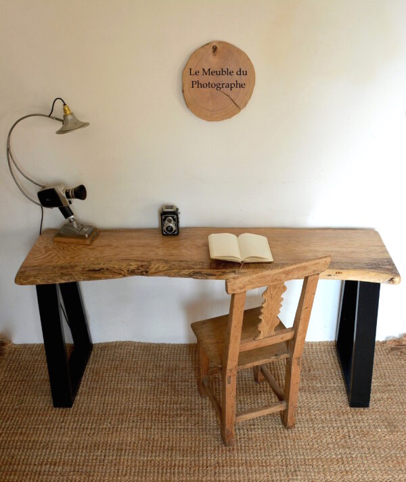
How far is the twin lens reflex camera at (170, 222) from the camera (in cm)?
205.5
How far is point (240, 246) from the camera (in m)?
1.90
